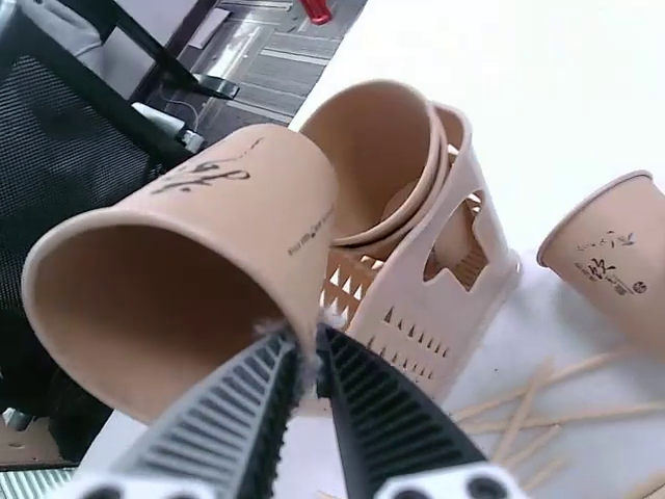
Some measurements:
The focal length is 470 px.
Range to the spot at pixel [527, 285]?
(1) 179 millimetres
(2) 114 millimetres
(3) 280 millimetres
(3) 280 millimetres
nearer the camera? the spot at pixel [586, 231] or the spot at pixel [458, 401]
(1) the spot at pixel [586, 231]
(2) the spot at pixel [458, 401]
(1) the spot at pixel [586, 231]
How far back is the spot at pixel [564, 428] relative to the spot at pixel [387, 418], as seen by the camera?
(1) 161 millimetres
(2) 508 millimetres
(3) 286 millimetres
(4) 904 millimetres
(1) 161 millimetres
